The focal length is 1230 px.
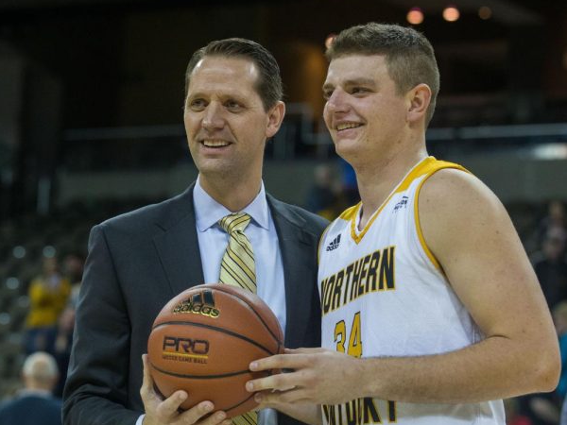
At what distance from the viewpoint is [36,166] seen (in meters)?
20.5

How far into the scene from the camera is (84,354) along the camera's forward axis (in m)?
3.51

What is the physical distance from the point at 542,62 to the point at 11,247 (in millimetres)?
9044

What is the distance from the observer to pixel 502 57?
23.8 metres

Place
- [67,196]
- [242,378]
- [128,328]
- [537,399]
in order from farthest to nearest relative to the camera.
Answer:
[67,196]
[537,399]
[128,328]
[242,378]

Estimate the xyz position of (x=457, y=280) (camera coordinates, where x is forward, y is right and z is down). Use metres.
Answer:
(3.03, 0.43, 0.17)

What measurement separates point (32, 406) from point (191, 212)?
16.3ft

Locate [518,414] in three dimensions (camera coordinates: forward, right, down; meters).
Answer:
(9.74, 1.85, 1.59)

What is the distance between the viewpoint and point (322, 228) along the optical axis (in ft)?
13.2

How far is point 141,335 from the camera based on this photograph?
3.54 metres

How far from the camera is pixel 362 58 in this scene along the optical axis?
3356mm

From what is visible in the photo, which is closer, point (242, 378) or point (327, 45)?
point (242, 378)

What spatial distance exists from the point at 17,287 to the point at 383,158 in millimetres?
13786

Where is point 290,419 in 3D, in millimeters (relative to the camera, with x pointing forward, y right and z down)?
(3575, 21, 606)

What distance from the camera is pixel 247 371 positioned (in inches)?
117

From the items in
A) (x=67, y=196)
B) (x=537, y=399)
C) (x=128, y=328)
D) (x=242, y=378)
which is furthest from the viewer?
(x=67, y=196)

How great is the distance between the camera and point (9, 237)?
18269 millimetres

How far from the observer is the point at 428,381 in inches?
115

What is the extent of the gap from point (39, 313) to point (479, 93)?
1140 cm

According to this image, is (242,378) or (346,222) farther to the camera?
(346,222)

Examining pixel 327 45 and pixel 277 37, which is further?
pixel 277 37

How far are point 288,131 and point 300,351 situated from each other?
14946 millimetres

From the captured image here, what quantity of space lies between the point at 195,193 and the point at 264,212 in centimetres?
23
